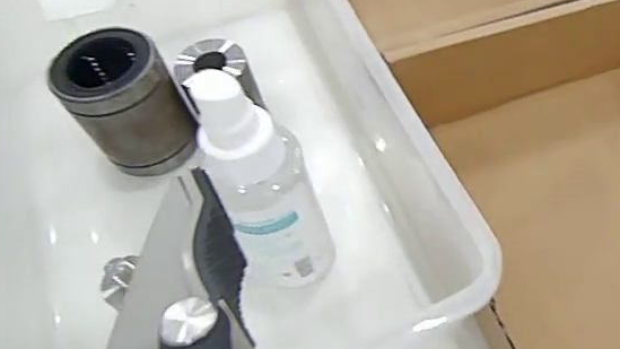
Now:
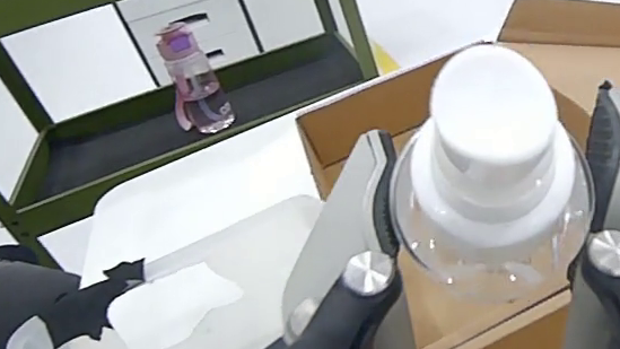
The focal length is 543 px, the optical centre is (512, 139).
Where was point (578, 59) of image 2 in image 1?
out of view
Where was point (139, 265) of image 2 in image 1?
out of view
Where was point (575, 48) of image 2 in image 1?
out of view
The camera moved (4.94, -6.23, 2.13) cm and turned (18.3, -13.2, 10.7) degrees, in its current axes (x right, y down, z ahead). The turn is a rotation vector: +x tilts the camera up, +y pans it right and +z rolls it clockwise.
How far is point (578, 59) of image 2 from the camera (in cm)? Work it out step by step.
In image 1: out of view, so can't triangulate
Depth ≈ 55.5 cm
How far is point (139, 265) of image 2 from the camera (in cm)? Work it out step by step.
In image 1: out of view, so can't triangulate
Depth ≈ 33.2 cm
